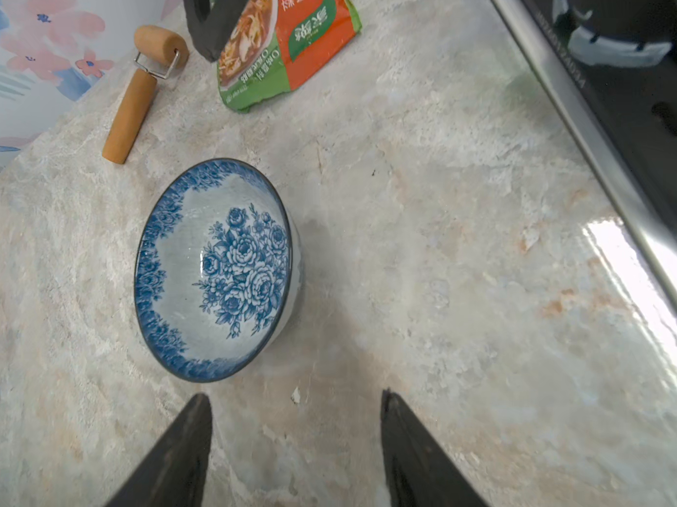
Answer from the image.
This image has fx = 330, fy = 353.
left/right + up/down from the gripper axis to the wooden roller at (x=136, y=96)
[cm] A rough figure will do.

left by 16 cm, up by 5 cm

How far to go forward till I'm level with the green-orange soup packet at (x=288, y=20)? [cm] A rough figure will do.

24 cm

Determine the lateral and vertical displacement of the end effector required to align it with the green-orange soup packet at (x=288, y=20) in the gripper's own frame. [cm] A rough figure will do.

left by 1 cm, up by 10 cm

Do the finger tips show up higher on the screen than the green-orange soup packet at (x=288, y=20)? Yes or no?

no

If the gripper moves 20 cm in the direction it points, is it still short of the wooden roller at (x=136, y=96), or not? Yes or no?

yes

